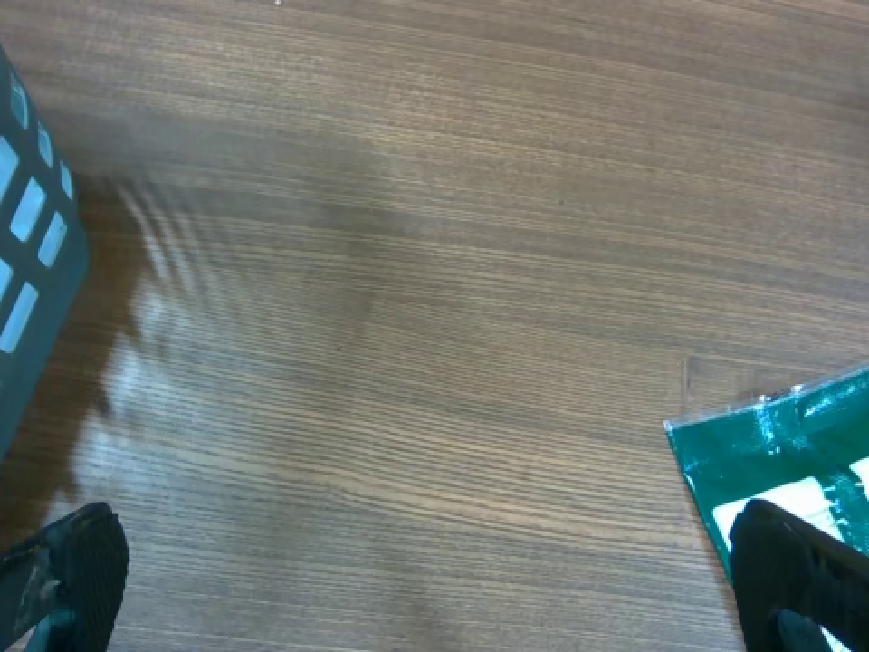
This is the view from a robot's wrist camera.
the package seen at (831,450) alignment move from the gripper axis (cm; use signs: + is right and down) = 19.3, 10.4
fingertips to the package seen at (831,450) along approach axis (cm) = 15.6
